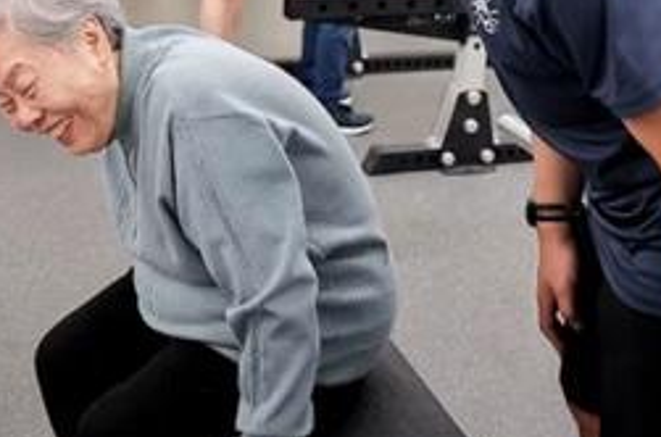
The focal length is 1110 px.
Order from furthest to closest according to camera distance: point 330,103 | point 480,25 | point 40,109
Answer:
point 330,103 > point 40,109 > point 480,25

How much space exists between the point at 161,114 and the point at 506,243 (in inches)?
73.1

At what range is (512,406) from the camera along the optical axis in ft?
7.08

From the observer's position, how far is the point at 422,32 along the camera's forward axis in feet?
10.8

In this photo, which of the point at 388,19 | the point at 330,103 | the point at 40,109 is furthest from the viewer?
the point at 330,103

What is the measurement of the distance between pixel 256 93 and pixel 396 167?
2.16 metres

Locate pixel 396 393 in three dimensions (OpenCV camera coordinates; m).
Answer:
(0.08, 0.21, 1.35)

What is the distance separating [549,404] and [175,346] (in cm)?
104

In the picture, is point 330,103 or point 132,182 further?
point 330,103

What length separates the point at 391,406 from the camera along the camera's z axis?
1317 mm

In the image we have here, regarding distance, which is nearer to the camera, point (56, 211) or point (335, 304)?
point (335, 304)

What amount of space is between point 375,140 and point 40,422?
190 centimetres

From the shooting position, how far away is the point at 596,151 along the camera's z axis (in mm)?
1050

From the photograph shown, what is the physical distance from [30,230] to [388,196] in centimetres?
101

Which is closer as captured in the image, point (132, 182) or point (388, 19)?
point (132, 182)

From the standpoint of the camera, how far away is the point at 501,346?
7.82 feet

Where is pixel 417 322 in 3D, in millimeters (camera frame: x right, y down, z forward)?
(183, 225, 2462)

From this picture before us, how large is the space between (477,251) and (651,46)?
2057 mm

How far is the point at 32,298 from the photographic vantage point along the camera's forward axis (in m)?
2.47

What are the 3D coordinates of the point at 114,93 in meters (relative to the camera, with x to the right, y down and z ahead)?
(-0.24, -0.14, 1.23)

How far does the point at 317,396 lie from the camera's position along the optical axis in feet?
4.38

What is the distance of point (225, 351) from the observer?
131 centimetres

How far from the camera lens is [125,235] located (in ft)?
4.54
